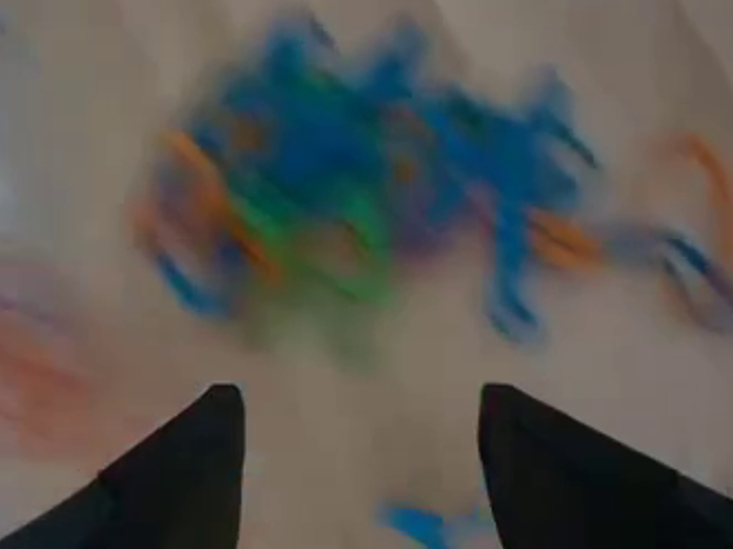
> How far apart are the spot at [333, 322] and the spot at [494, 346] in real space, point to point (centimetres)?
7
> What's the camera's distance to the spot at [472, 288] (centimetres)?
30
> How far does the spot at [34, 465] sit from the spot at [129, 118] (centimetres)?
17
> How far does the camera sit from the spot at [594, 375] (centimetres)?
28
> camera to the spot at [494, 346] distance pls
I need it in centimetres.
29
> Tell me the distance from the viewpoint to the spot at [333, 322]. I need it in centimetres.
30
